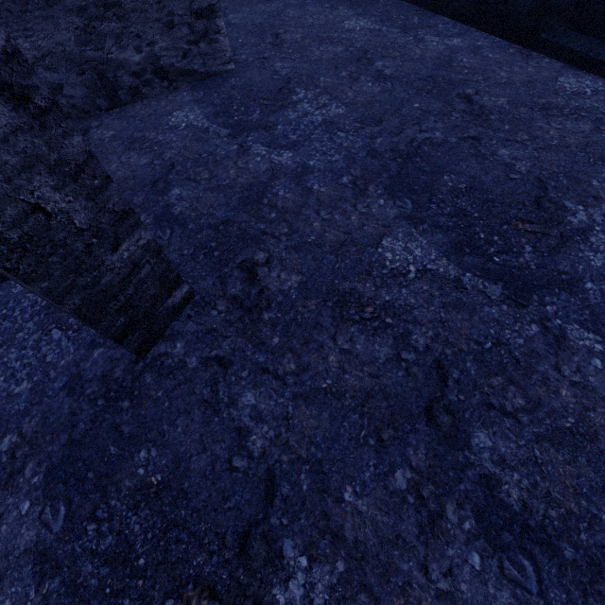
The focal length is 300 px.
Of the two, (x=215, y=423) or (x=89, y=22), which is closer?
(x=215, y=423)

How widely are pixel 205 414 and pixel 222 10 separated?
23.9ft

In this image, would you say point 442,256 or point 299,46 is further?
point 299,46

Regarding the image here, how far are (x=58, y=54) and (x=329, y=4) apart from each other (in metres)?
4.54

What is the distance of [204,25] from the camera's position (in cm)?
388

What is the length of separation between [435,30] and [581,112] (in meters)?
2.60

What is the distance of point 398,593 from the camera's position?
1.46m

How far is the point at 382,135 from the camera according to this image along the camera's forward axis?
3.31 m

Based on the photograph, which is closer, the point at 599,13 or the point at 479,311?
the point at 479,311

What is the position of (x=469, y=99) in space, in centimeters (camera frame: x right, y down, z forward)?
(194, -236, 352)

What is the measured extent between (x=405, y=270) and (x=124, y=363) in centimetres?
222

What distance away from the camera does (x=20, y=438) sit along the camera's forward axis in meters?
1.98

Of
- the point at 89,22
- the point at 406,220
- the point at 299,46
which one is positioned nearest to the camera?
the point at 406,220

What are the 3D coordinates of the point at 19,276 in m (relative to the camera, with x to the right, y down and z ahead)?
(-1.21, -0.11, 1.29)

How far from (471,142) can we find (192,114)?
332 centimetres

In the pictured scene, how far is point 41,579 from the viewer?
160 cm

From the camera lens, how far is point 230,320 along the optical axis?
2.29 m

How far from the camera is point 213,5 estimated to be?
3.78 metres

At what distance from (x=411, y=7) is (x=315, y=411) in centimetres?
663

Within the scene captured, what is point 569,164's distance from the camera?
2836mm

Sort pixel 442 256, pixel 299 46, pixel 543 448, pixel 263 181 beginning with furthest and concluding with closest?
pixel 299 46 → pixel 263 181 → pixel 442 256 → pixel 543 448

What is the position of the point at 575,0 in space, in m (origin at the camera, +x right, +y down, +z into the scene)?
(3.30, -3.66, 3.66)

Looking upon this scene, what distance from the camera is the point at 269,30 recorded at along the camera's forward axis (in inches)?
197
